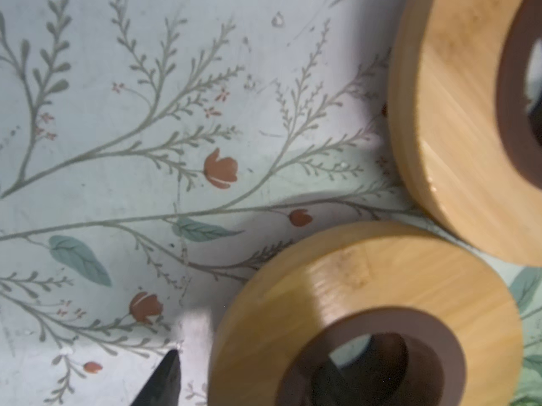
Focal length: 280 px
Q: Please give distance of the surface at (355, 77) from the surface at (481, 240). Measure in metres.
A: 0.06 m
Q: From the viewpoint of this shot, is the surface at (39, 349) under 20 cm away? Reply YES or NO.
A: YES
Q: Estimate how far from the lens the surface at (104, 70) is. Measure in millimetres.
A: 77 mm
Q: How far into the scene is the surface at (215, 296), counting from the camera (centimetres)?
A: 10 cm
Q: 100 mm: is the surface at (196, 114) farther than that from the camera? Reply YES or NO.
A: NO
